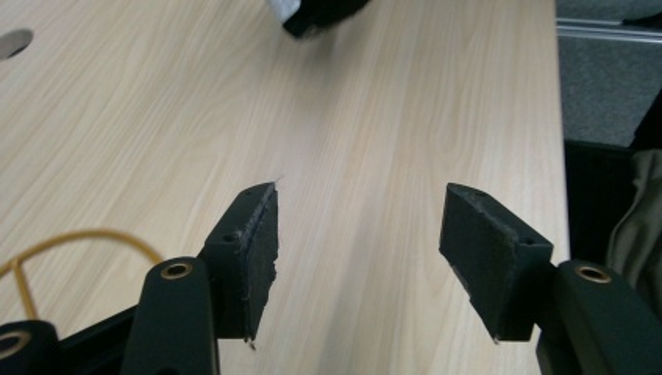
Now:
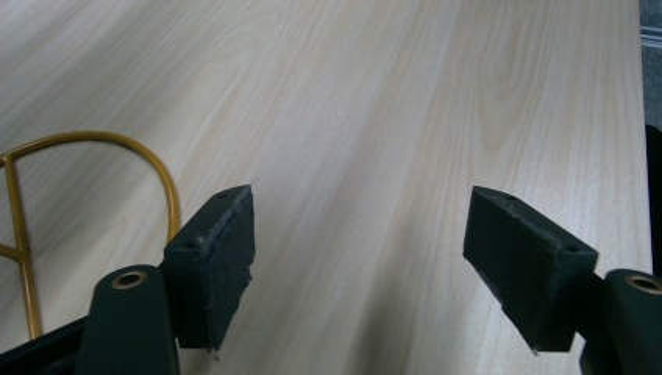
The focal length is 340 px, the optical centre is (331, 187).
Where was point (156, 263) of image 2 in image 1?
hidden
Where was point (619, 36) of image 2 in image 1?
[542, 99]
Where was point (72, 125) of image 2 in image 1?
[70, 223]
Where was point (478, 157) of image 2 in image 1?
[432, 226]
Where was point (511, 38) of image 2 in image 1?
[454, 106]
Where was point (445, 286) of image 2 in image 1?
[411, 349]
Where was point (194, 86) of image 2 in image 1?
[178, 175]
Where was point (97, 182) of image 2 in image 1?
[102, 279]
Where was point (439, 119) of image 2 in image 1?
[397, 192]
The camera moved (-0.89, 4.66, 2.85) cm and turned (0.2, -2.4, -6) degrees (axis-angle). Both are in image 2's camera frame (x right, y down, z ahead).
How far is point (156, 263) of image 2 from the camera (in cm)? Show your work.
Match in image 1: hidden, so can't triangulate
Depth ≈ 16.3 cm
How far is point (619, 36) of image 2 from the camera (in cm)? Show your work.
Match in image 1: (542, 99)
Lens distortion: small
Corrected for the turn = (542, 99) rotated by (-0.2, 2.4, 6) degrees = (570, 122)
Parallax in y = 122 − 36 = 86 px
Pixels from centre = 122 − 187 = -65 px
Depth = (focal length × move down − pixels from centre × move ahead) / parallax = (340 × 4.66 − (-65) × 2.85) / 86 = (1584.4 − (-185.25)) / 86 = 1769.65 / 86 = 20.6 cm
